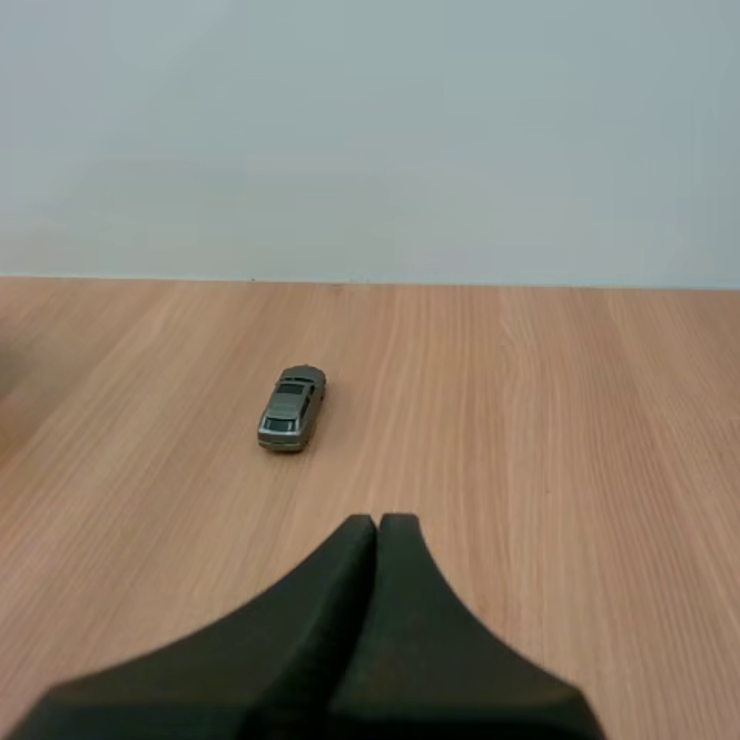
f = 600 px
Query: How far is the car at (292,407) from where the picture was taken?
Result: Around 321 millimeters.
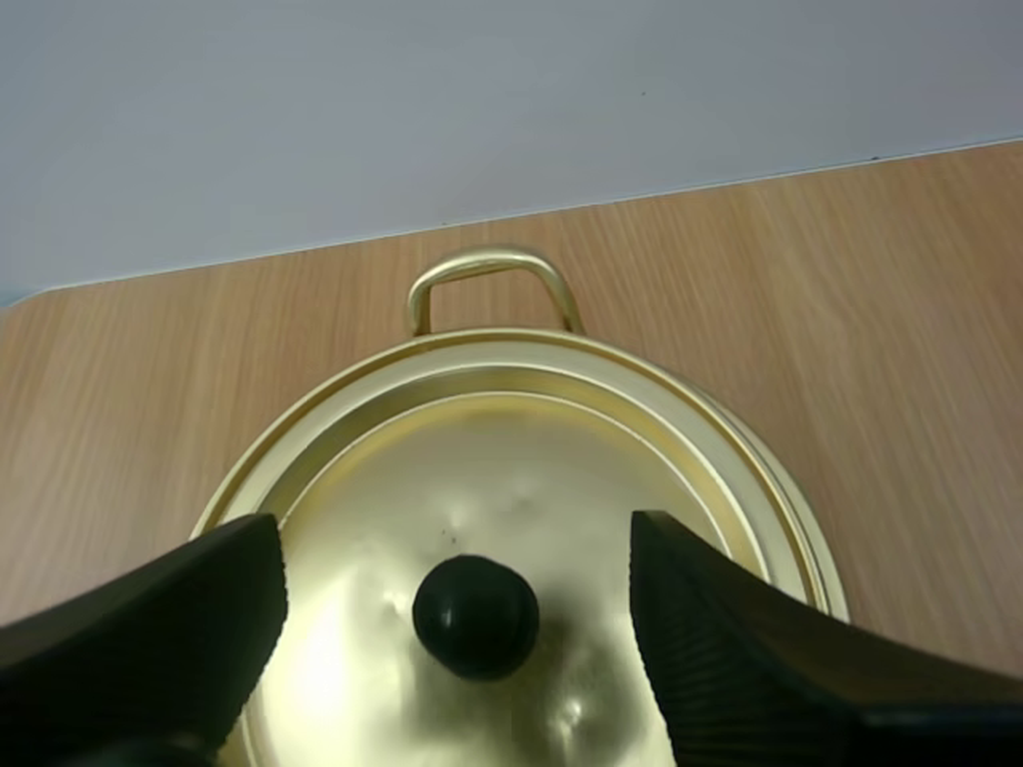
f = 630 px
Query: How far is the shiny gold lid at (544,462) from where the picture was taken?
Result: Around 176 millimeters.
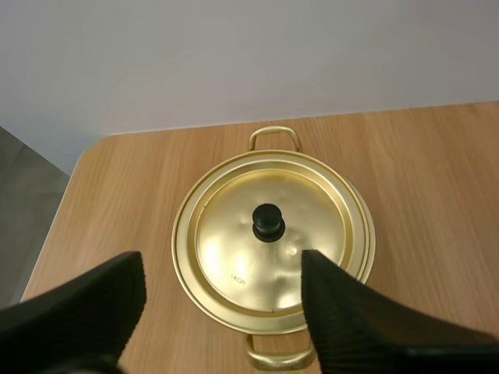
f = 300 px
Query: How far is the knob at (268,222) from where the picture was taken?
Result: Around 243 millimeters.
